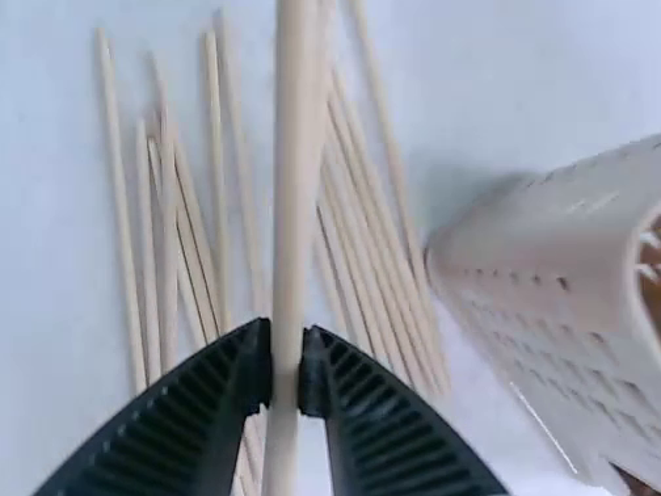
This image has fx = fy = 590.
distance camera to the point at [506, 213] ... 23 cm
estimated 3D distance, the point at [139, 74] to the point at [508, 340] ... 20 cm
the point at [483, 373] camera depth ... 29 cm
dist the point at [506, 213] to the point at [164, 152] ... 15 cm
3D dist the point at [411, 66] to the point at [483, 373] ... 15 cm
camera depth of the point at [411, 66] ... 29 cm
